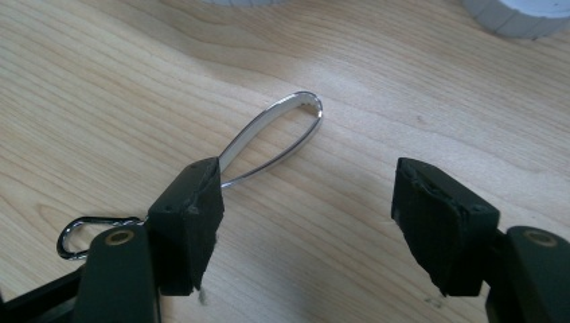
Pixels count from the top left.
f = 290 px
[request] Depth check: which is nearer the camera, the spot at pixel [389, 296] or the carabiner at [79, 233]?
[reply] The spot at pixel [389, 296]
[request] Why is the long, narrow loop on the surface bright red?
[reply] It's silver, not red.
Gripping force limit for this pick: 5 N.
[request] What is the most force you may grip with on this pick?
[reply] I may grip with at most 5 N.
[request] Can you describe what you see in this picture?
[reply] My two dark gripper fingers are over a light wood-grain surface, with a shiny silver loop and a small metal clip near the left finger, and parts of pale round objects at the top edge.
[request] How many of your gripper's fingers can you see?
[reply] I can see two of my gripper's fingers.
